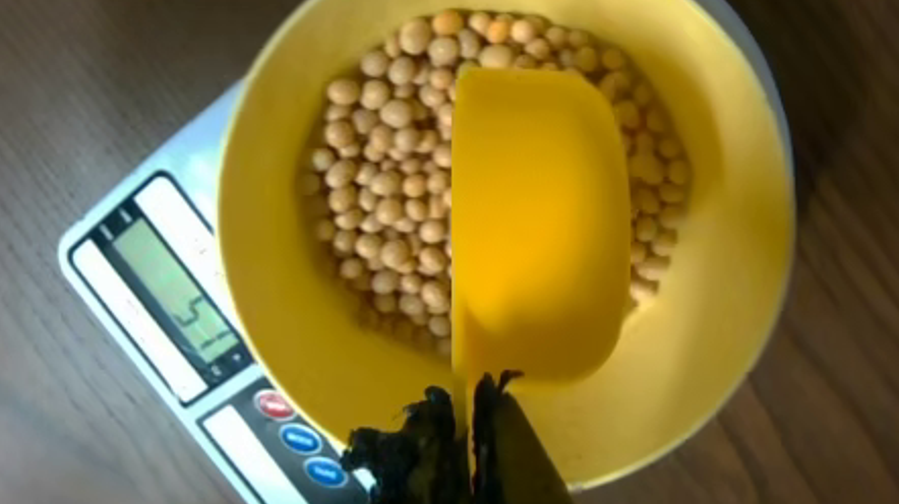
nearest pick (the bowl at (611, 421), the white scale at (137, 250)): the bowl
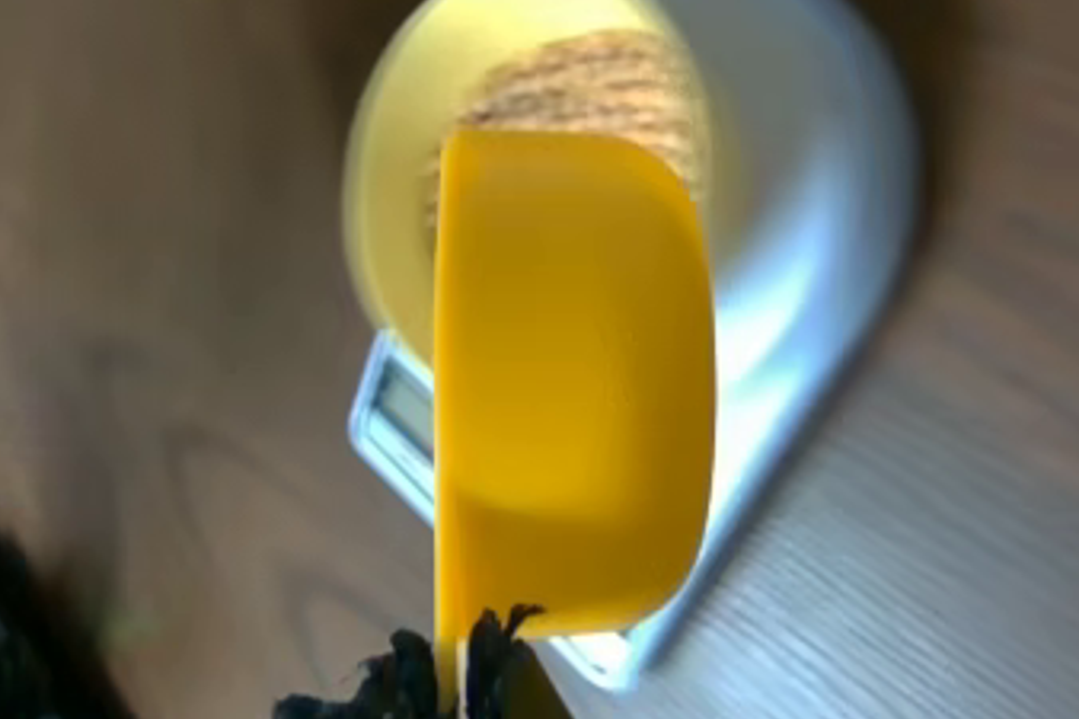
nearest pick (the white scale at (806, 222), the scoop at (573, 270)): the scoop
